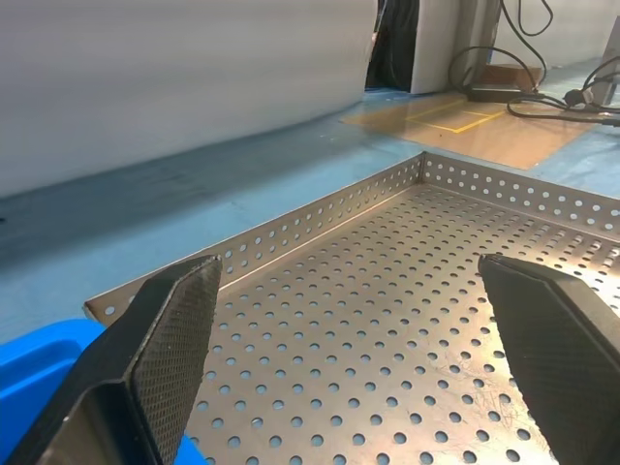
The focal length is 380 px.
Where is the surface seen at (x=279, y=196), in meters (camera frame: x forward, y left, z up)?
(0.428, 0.038, 0.044)

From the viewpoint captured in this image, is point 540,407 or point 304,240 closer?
point 540,407

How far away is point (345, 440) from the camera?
0.183 metres

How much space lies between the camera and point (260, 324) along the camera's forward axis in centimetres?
24.7

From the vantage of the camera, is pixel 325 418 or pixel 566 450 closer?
pixel 566 450

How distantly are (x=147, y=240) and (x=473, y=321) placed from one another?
0.279 m

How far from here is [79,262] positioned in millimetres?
311

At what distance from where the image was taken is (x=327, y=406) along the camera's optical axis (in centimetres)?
19.8

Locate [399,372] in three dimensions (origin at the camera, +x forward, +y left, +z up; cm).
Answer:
(21.7, -5.0, -7.9)

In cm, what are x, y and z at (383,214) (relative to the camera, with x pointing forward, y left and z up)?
(38.5, -7.1, 2.1)

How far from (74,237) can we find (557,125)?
0.796 meters

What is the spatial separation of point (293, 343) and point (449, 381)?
0.094m

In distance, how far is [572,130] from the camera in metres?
0.675

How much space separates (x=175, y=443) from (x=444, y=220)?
1.140 feet

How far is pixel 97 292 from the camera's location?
277 millimetres

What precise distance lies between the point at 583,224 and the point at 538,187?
5.4 centimetres

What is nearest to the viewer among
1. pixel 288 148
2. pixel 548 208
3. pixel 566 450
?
pixel 566 450

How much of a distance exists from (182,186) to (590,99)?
85.8 centimetres

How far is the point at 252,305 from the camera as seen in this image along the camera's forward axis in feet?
0.864

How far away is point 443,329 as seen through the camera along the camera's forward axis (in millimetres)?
248

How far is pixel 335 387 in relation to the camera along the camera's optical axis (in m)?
0.210

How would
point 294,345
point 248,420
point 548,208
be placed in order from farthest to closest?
1. point 548,208
2. point 294,345
3. point 248,420

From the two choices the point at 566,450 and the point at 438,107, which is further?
the point at 438,107
